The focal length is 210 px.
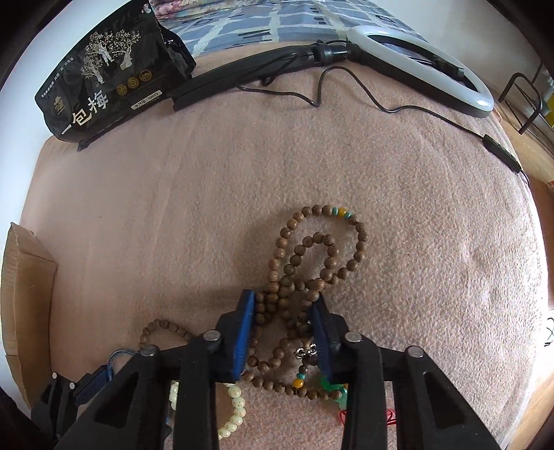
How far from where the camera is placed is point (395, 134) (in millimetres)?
146

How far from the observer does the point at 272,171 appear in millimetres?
145

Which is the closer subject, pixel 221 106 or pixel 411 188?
pixel 411 188

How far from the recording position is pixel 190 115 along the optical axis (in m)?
0.176

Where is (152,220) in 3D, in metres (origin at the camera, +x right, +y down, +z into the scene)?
(-0.098, -0.016, 0.145)

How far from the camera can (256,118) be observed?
0.163 metres

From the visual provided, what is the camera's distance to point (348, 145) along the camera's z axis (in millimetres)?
146

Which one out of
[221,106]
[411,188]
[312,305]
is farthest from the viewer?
[221,106]

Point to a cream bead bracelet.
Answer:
[234, 404]

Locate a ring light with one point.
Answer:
(415,54)

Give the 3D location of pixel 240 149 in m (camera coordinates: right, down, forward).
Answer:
(-0.030, -0.071, 0.154)

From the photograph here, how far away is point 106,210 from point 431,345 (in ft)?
0.948

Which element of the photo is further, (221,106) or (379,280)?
(221,106)

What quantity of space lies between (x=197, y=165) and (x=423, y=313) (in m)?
0.195

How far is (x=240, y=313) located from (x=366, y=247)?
0.271 feet

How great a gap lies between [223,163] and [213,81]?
106 mm

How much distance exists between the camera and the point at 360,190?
13.4 cm

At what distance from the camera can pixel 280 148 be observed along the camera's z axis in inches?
5.92

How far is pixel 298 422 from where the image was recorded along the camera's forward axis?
9.5 cm
